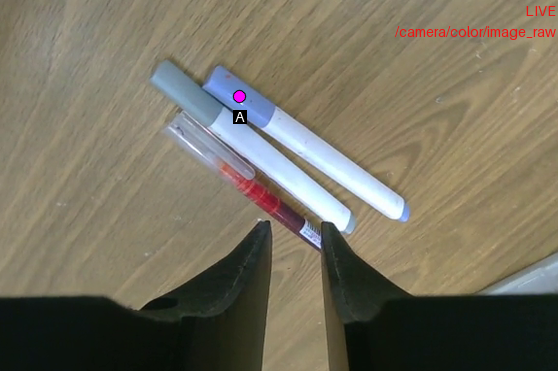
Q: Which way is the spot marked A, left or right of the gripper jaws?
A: Left.
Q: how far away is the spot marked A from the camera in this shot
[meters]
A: 0.160 m.
